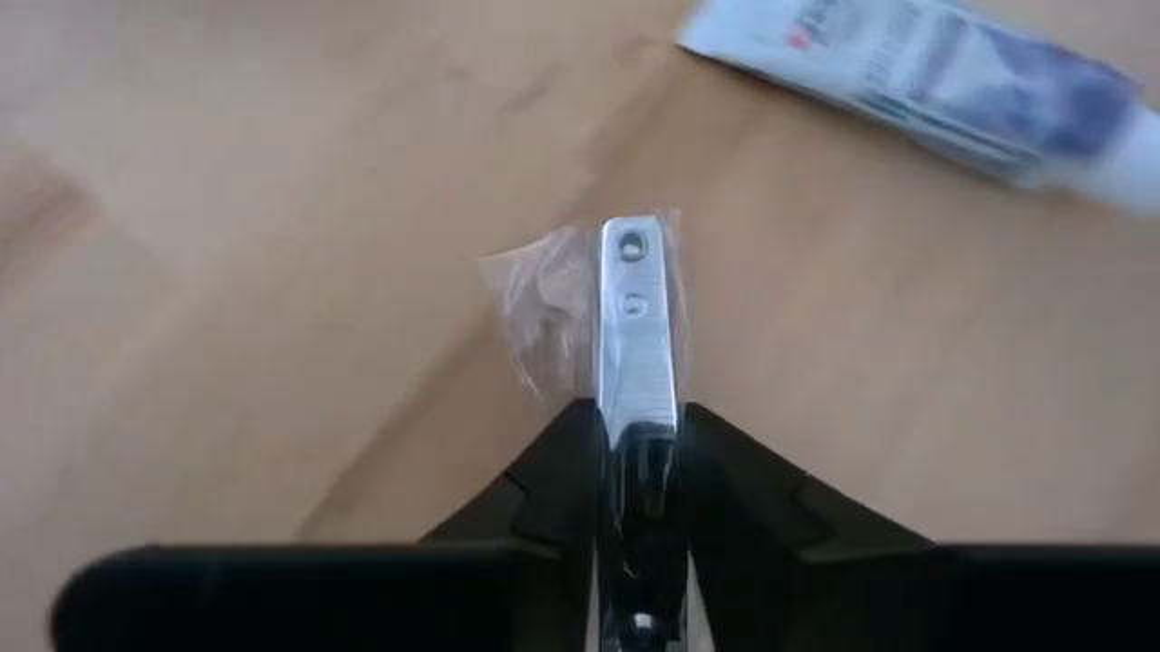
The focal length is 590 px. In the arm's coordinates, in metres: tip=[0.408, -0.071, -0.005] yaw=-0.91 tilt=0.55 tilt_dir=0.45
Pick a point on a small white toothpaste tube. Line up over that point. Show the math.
Small white toothpaste tube: pixel (1005, 100)
Spot straight below the gripper: (639, 433)
Error right in the picture ~ 0.063 m
Error up in the picture ~ 0.059 m
Picture right, in the arm's axes = (cos(yaw), sin(yaw)) = (cos(-0.91), sin(-0.91)) = (0.614, -0.790)
Picture up, in the arm's axes = (-sin(yaw), cos(yaw)) = (0.790, 0.614)
Move = error right * picture right + error up * picture up = 0.063 * (0.614, -0.790) + 0.059 * (0.790, 0.614) = (0.085, -0.014) m
Target = tip + move = (0.408, -0.071) + (0.085, -0.014) = (0.493, -0.085) m
Distance to move = sqrt(0.085**2 + (-0.014)**2) = 0.086 m
Lined up to begin with (within 0.02 m)? 0.086 >= 0.02, so no
